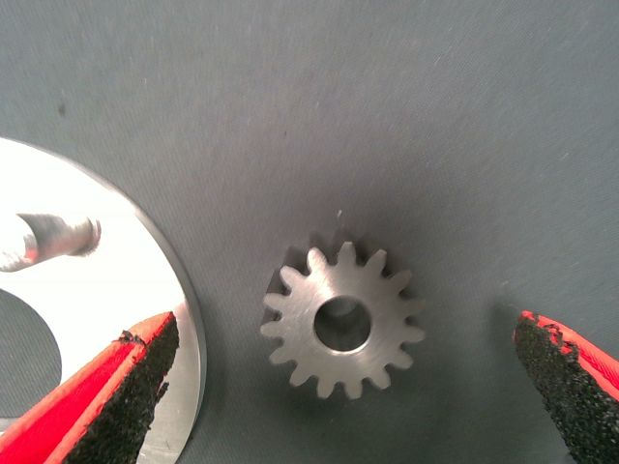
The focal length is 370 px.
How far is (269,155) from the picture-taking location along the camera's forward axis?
0.375ft

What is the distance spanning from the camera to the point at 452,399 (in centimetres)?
12.8

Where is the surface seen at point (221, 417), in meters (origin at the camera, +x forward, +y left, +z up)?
(0.127, 0.032, -0.066)

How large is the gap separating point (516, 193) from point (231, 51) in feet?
0.323

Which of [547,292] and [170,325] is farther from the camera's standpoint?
[547,292]

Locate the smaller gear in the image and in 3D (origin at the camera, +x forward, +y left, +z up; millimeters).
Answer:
[344, 322], at (117, -9, -30)

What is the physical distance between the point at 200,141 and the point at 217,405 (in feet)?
0.289

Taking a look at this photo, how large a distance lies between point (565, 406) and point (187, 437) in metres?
0.112

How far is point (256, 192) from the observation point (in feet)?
0.380

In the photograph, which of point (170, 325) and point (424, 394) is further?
point (424, 394)

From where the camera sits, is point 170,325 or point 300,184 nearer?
point 170,325

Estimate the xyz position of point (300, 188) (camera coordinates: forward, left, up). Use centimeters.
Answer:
(11.6, 0.5, 1.2)

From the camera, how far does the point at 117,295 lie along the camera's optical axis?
0.368 feet

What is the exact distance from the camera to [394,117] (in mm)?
113

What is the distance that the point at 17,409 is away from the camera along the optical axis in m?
0.126

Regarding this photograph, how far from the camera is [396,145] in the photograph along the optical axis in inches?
4.50

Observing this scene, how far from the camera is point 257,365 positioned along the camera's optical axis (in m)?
0.125

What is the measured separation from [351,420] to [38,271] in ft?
0.367
